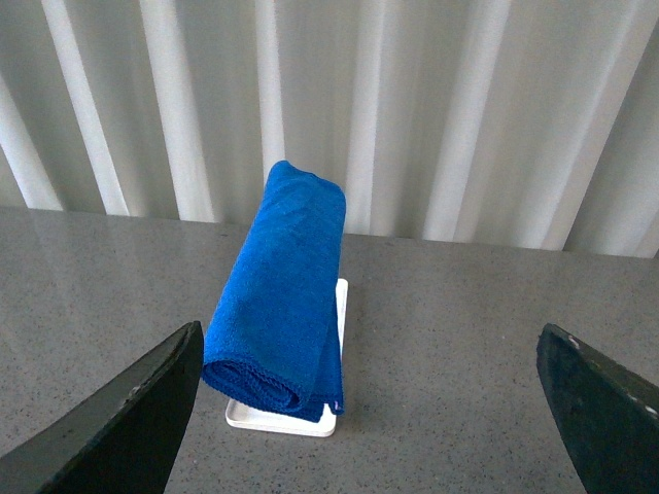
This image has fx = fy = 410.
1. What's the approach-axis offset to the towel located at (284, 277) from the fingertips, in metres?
approx. 0.202 m
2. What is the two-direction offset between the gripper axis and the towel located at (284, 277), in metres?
left by 0.045 m, down by 0.115 m
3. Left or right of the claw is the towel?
left
